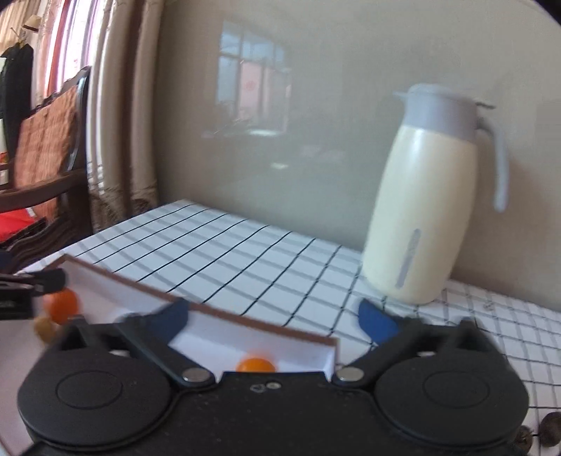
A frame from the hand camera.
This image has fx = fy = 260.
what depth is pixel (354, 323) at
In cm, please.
27.6

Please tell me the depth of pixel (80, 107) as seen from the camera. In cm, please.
52.5

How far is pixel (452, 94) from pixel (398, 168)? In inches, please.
4.5

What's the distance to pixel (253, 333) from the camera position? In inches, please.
8.3

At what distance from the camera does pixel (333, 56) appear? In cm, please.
35.2

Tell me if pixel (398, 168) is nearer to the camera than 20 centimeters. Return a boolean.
False

